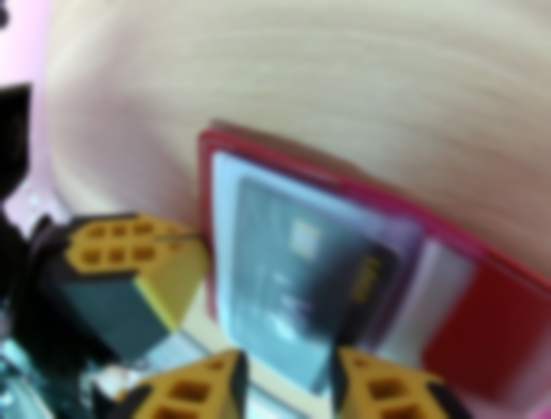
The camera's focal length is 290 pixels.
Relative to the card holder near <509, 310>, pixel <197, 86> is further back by 4.3 cm.
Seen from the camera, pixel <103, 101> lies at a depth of 15.8 cm.
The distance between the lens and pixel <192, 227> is 13.7 cm.
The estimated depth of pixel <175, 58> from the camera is 10.3 cm.
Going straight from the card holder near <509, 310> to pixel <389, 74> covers 7.1 cm.
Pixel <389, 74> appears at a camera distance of 6.2 cm.
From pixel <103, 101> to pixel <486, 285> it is 22.7 cm.
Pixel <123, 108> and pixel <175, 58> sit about 6.2 cm from each other.
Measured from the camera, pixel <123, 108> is 14.1 cm away.
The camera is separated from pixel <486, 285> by 6.1 cm.
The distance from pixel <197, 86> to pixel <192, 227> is 6.7 cm.
